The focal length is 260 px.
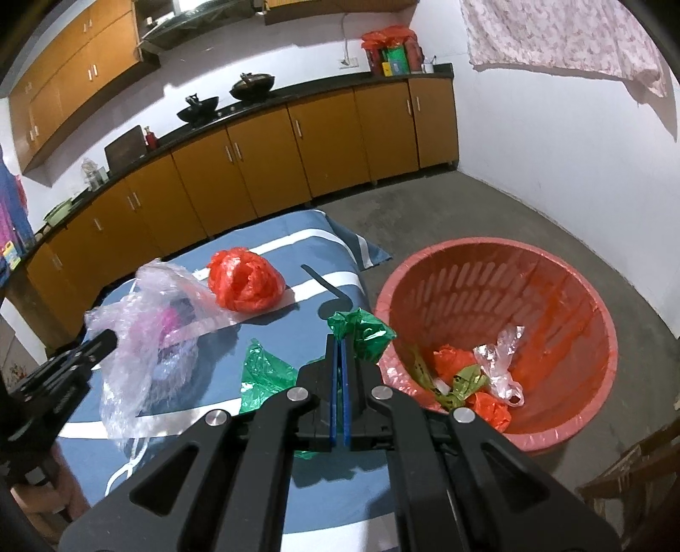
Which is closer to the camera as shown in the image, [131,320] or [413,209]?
[131,320]

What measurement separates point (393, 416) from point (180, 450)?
0.200 ft

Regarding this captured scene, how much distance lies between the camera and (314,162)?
1516mm

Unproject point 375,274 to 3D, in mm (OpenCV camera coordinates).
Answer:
(144, -6, 1085)

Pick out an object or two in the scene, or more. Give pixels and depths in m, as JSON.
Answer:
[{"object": "red basket", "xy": [553, 272], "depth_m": 0.259}, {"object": "kitchen cabinets", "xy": [264, 170], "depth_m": 1.458}]

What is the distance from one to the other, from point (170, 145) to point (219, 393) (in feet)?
5.202

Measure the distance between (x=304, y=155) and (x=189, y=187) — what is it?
0.748m

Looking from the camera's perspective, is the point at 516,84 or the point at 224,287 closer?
the point at 224,287

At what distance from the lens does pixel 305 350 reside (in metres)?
0.238

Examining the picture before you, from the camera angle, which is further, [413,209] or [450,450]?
[413,209]

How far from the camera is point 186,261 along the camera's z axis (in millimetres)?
451

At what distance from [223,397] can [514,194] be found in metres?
1.738

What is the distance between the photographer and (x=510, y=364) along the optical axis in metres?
0.347

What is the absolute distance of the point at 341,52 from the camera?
1502mm

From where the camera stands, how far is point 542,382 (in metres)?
0.264

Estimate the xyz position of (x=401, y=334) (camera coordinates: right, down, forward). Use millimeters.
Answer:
(66, 64, 273)

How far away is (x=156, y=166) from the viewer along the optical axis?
1210 mm

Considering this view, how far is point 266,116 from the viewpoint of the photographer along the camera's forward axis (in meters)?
1.266
